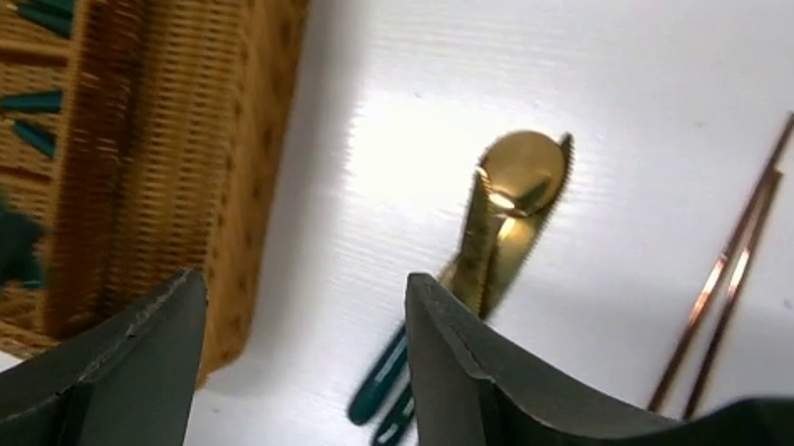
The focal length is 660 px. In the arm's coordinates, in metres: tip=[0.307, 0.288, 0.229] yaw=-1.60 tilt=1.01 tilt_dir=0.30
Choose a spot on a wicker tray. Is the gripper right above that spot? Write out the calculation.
Wicker tray: at (176, 69)
Going straight down, the gripper lands at: (505, 261)
Offset right in the image ≈ -0.204 m
Offset up in the image ≈ 0.119 m
Image right, in the arm's axes = (cos(yaw), sin(yaw)) = (cos(-1.60), sin(-1.60)) = (-0.029, -1.000)
Image up, in the arm's axes = (-sin(yaw), cos(yaw)) = (1.000, -0.029)
Move = offset right × image right + offset up × image up = -0.204 × (-0.029, -1.000) + 0.119 × (1.000, -0.029) = (0.125, 0.201) m
New position = tip + move = (0.307, 0.288) + (0.125, 0.201) = (0.432, 0.489) m
Distance to move = √(0.125² + 0.201²) = 0.237 m
Lined up (within 0.02 m)? 0.237 ≥ 0.02, so no
